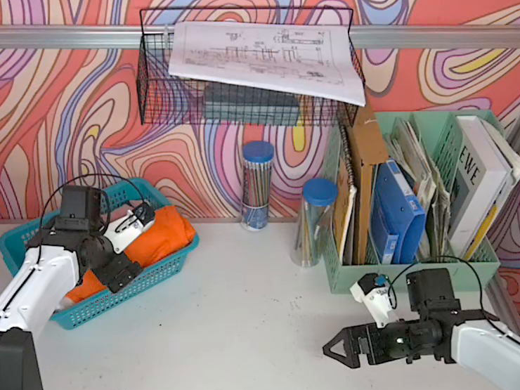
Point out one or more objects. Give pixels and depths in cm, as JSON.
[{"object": "blue folder", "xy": [399, 218], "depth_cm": 97.2}, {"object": "white printed paper sheet", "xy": [301, 60], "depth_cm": 84.6}, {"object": "brown cardboard folder", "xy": [367, 136], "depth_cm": 90.3}]
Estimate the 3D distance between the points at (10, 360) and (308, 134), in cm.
81.3
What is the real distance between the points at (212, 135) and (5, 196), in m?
0.51
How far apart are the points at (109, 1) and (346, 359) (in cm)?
72.6
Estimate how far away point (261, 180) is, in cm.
111.2
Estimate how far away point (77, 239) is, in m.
0.70
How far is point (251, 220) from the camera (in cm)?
118.5
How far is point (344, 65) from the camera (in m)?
0.84
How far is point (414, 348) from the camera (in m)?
0.78
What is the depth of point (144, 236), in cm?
88.7
